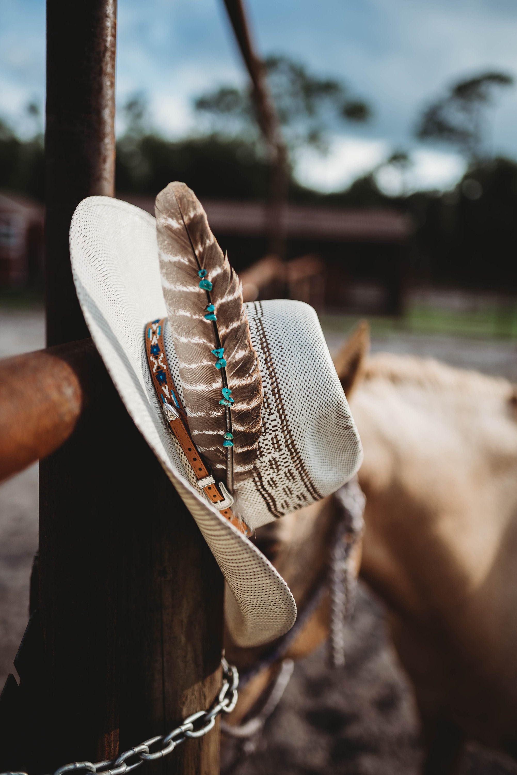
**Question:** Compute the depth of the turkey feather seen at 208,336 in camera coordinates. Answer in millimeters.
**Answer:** About 438 millimeters

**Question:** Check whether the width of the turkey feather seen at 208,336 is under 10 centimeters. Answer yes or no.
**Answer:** Yes

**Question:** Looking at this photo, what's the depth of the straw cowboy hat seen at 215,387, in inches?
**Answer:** About 17.6 inches

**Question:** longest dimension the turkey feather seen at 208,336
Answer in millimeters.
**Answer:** About 217 millimeters

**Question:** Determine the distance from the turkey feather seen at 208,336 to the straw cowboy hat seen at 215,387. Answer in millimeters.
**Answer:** About 37 millimeters

